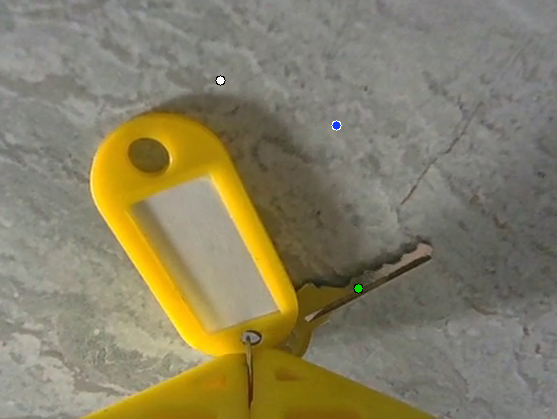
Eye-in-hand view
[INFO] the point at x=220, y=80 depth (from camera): 7.1 cm
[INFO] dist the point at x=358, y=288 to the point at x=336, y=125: 3.4 cm
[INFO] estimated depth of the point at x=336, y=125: 7.7 cm
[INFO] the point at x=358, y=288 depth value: 9.6 cm
